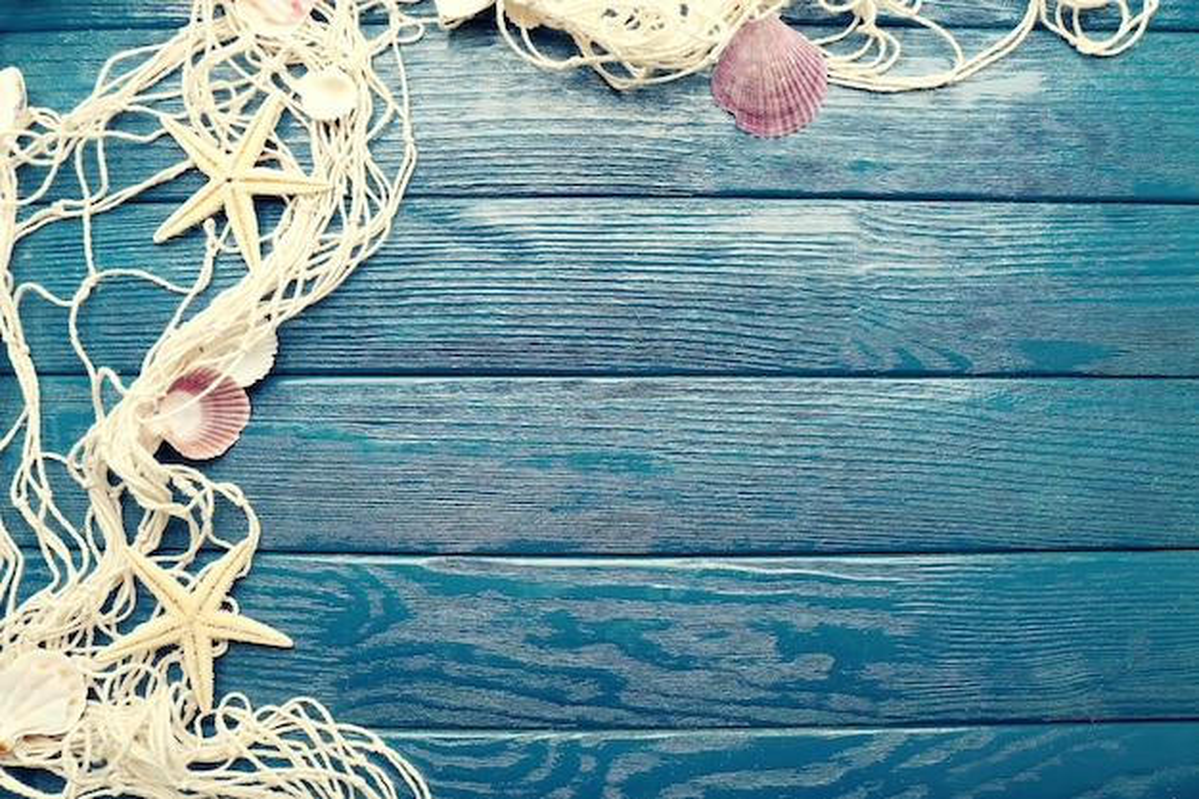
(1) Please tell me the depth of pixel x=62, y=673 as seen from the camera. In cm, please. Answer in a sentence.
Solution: From the lens, pixel x=62, y=673 is about 66 cm away.
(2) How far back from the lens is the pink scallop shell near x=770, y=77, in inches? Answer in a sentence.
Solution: The camera sees the pink scallop shell near x=770, y=77 at a depth of 27 in.
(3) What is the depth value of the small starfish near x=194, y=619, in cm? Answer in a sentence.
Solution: Along the camera's viewing axis, the small starfish near x=194, y=619 is 66 cm out.
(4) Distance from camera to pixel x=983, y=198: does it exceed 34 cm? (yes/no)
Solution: yes
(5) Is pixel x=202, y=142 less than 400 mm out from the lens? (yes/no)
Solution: no
